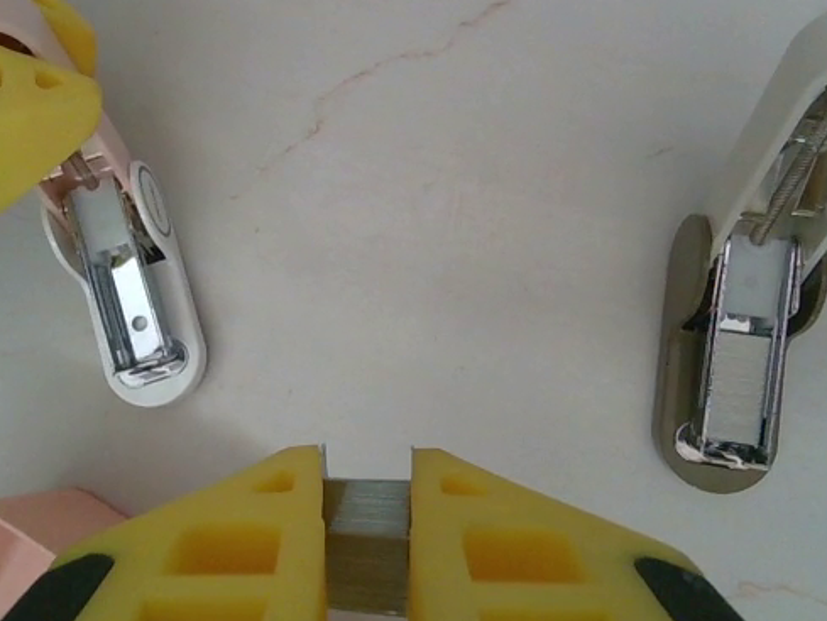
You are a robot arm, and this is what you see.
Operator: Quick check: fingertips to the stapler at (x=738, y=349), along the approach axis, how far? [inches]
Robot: 2.2
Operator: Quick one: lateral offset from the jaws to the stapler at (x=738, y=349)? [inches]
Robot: right by 3.3
